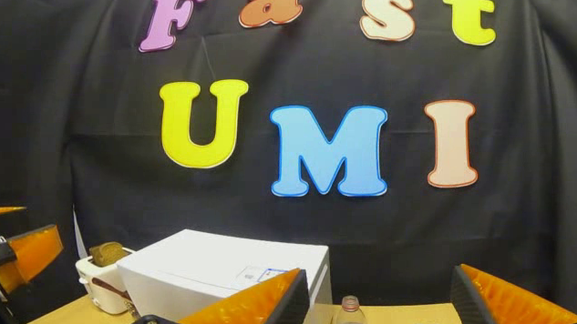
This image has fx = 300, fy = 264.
Along the camera's viewing axis, the spot at pixel column 479, row 247 is 724 mm out.
The image puts the spot at pixel column 417, row 310 at a depth of 636 mm.
The range from the camera to the spot at pixel column 244, row 137 is 915 mm.
The spot at pixel column 404, row 173 is at a depth of 801 mm.
The z-distance from the camera to the spot at pixel column 451, row 67 is 768 mm.
As far as I can tell, the spot at pixel column 292, row 148 is 881 mm from the camera.
